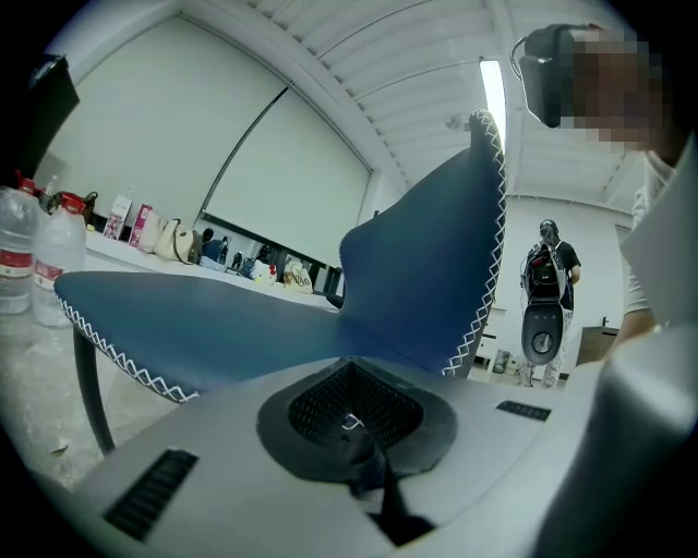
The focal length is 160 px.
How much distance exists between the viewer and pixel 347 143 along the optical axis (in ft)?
6.71

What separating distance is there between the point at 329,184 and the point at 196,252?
1.69 metres

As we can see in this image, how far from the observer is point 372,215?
2380 millimetres

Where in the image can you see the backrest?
(436,251)

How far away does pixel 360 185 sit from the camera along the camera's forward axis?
2421mm

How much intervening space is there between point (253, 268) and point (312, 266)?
868 mm

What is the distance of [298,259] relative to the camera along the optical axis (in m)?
1.90

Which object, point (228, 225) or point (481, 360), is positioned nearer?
point (228, 225)

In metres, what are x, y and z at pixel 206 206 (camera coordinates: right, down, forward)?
(-1.166, -0.593, 1.030)

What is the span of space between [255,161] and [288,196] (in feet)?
1.57

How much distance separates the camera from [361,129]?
6.139 ft

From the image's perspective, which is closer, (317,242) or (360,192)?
(317,242)

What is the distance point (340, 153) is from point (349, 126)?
402mm

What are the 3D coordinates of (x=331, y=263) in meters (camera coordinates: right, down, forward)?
(-0.249, -0.211, 2.180)

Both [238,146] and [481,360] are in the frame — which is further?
[481,360]

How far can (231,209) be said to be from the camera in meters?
1.19

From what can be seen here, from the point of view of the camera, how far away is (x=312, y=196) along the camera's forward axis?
5.911ft

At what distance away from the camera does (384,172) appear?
8.276 ft
